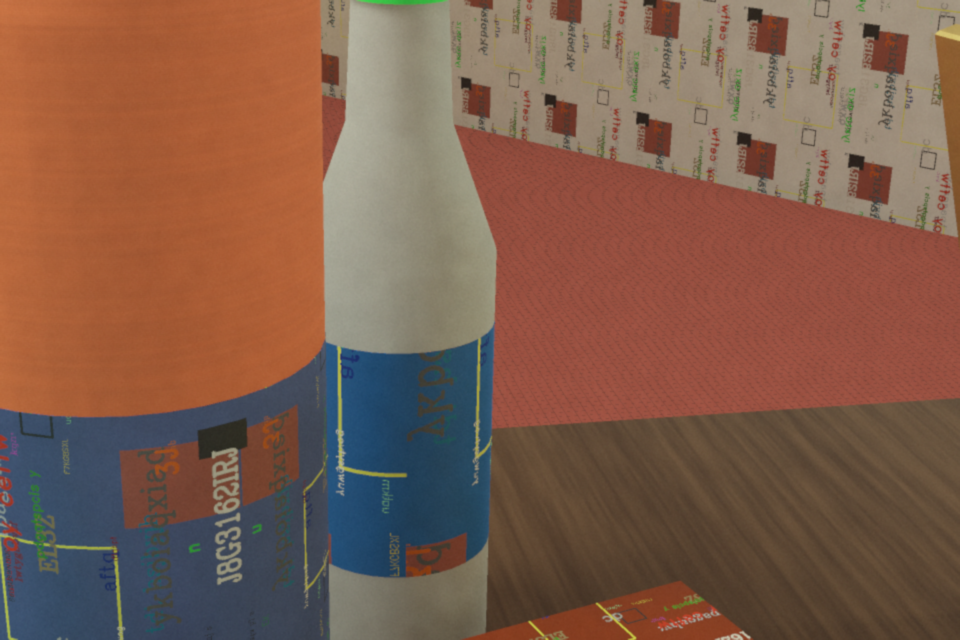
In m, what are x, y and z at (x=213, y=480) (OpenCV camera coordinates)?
(-0.055, 0.033, 0.309)

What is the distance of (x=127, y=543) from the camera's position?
12.06 inches

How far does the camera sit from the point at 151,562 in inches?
12.16

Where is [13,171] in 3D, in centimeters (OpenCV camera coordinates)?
(-8.7, -2.8, 27.9)

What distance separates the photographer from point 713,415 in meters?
0.684

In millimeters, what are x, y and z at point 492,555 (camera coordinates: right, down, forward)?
(5, 88, 559)

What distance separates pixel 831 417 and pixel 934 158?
8.562ft

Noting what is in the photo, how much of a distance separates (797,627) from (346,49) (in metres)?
3.826

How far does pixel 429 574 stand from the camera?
0.466m

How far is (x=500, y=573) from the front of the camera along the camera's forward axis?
21.52 inches

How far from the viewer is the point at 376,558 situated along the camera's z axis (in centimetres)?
46.2

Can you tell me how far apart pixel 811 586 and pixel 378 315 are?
21.0 centimetres

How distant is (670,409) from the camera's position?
7.467 feet

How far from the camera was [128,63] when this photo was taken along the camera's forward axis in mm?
273

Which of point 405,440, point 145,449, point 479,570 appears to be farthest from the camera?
point 479,570

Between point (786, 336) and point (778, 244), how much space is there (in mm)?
535

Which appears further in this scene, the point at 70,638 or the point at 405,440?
the point at 405,440

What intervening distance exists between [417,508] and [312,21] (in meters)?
0.194

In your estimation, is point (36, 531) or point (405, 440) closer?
point (36, 531)

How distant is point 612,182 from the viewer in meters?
3.496

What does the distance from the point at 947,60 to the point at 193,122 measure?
0.247 meters

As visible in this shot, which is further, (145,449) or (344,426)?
(344,426)

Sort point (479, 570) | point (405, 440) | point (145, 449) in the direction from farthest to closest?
point (479, 570)
point (405, 440)
point (145, 449)
